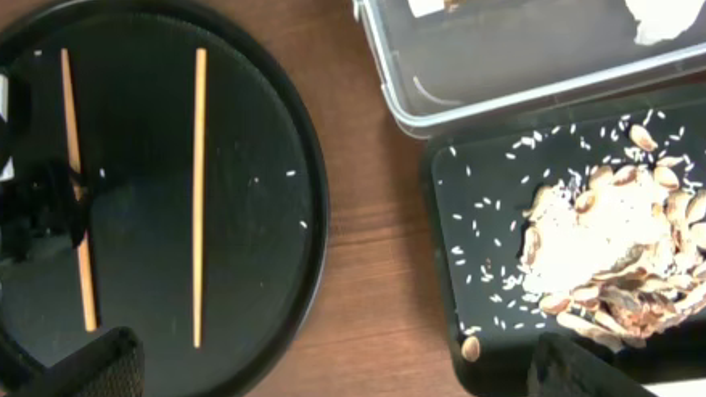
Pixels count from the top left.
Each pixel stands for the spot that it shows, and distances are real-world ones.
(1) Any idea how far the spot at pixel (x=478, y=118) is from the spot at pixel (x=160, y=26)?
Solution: 268 mm
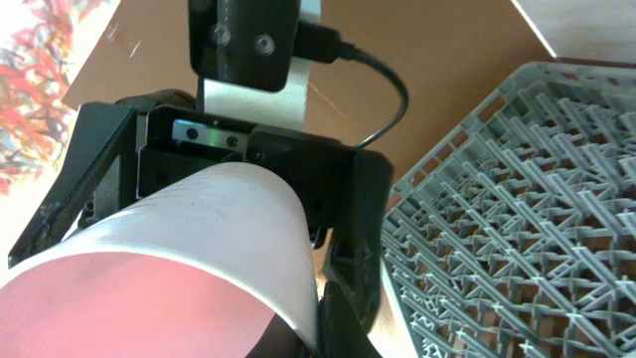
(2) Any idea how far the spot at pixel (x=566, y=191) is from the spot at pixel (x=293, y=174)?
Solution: 444 mm
